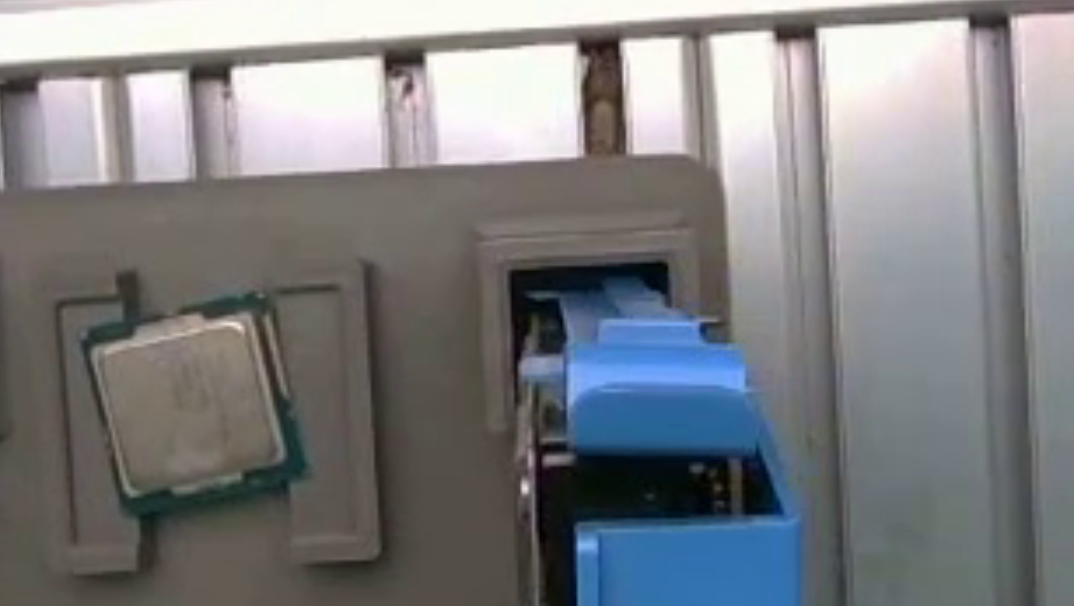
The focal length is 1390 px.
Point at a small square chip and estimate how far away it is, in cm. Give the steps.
Location: (194, 394)
Endpoints: (174, 312), (215, 497)
Apparent span = √((215 − 174)² + (497 − 312)²) = 189 px
Real span ≈ 3.6 cm
Depth = focal length × real span ÷ apparent span = 1390 × 3.6 ÷ 189 = 26.5 cm
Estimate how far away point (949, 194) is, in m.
0.285
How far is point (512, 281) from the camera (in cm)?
25.9
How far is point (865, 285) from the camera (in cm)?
28.6
